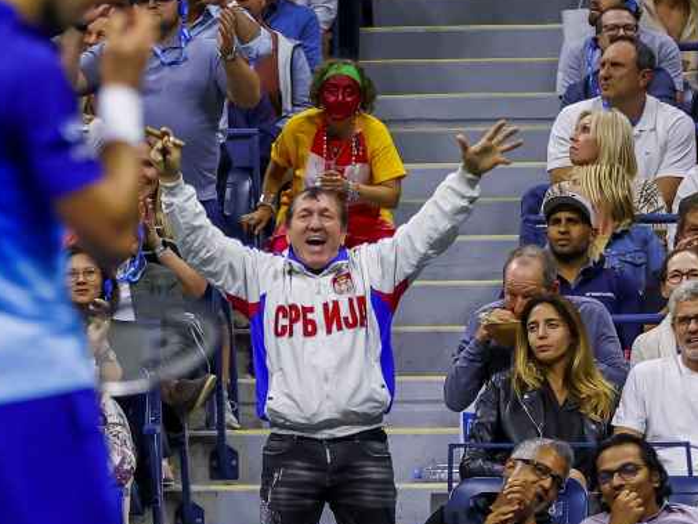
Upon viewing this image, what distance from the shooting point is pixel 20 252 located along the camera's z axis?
23.3 ft

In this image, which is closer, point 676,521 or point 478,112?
point 676,521

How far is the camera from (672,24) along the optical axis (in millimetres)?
22861

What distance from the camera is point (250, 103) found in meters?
20.2

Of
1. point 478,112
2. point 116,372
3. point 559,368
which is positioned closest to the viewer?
point 116,372

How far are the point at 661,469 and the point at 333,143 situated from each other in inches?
186

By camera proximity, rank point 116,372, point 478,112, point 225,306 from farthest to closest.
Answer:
point 478,112 > point 225,306 > point 116,372

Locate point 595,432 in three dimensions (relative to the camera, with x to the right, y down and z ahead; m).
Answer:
(0.89, 0.61, 16.47)

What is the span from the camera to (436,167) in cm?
2325

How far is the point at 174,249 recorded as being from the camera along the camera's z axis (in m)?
18.6

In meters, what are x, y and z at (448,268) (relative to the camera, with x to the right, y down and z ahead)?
(0.48, 0.03, 22.10)

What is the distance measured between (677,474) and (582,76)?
5.78 m

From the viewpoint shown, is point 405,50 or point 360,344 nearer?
point 360,344

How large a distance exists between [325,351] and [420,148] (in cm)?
820

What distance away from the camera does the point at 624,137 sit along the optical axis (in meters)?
19.3

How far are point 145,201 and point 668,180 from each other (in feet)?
9.67

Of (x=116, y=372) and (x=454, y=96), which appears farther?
(x=454, y=96)

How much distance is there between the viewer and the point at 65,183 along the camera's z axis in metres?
6.89

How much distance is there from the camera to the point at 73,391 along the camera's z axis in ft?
23.2

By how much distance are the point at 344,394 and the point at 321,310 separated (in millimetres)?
358

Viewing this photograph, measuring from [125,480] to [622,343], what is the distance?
2.81 meters

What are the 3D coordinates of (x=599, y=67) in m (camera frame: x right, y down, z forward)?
(1.14, -0.89, 20.81)

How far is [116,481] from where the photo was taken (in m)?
16.4
